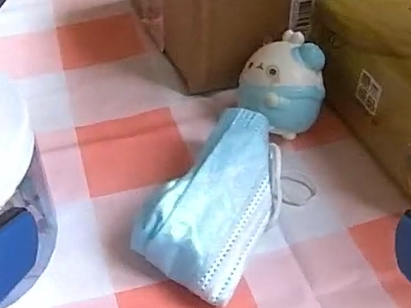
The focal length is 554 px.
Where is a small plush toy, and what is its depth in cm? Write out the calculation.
Position in the image: (287, 86)
Opposite edges: (253, 53), (319, 112)
Apparent span = √((319 − 253)² + (112 − 53)²) = 89 px
Physical span ≈ 4.7 cm
Depth = focal length × physical span / apparent span = 554 × 4.7 / 89 = 29.3 cm
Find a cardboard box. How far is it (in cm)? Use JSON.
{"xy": [224, 23], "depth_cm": 30.0}
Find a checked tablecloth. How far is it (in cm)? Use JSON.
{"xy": [105, 45], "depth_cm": 37.4}
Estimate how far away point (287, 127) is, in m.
0.28
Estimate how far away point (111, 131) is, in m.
0.30
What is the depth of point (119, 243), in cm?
24.3
